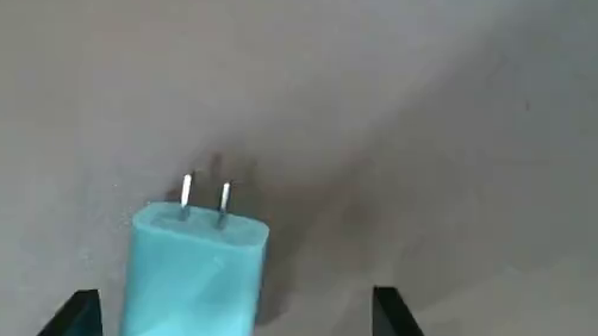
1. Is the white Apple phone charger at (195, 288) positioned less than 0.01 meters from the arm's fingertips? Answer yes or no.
No.
